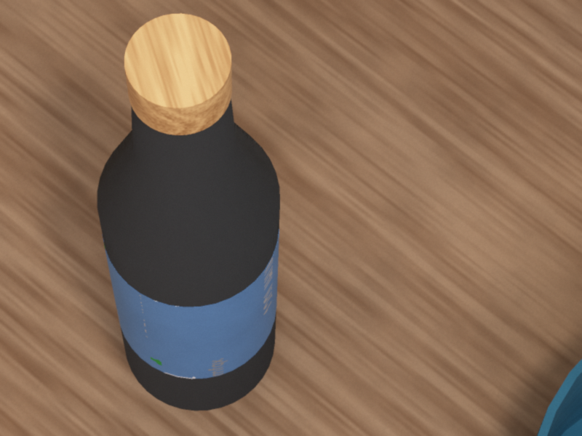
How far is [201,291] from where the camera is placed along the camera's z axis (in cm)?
58.1

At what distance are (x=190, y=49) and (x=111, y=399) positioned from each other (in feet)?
0.774

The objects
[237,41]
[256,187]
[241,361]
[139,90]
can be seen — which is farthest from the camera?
[237,41]

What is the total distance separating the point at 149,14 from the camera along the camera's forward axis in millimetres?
769

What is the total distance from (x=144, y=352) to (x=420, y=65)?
191mm

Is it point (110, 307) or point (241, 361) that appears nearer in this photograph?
point (241, 361)

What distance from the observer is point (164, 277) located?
572 millimetres

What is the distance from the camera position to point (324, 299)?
2.357ft

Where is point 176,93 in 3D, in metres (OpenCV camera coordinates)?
(-0.032, -0.035, 0.495)

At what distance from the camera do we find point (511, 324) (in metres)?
0.716

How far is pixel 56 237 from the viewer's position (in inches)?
28.61

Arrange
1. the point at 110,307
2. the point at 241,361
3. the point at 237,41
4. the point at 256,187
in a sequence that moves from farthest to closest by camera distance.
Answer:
the point at 237,41, the point at 110,307, the point at 241,361, the point at 256,187

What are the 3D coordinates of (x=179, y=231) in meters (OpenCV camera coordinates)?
(-0.035, 0.004, 0.555)

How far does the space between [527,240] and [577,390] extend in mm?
108

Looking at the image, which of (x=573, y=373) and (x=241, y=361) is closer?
(x=573, y=373)

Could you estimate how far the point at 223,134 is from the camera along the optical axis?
0.523m

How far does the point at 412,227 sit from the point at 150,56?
254 mm

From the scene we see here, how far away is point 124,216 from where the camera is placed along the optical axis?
0.563m

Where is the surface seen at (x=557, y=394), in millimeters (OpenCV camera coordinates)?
(90, 60, 605)

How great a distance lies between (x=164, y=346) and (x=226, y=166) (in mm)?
113

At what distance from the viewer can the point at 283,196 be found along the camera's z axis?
73.6 centimetres

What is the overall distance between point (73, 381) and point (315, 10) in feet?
0.639

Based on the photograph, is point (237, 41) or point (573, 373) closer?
point (573, 373)
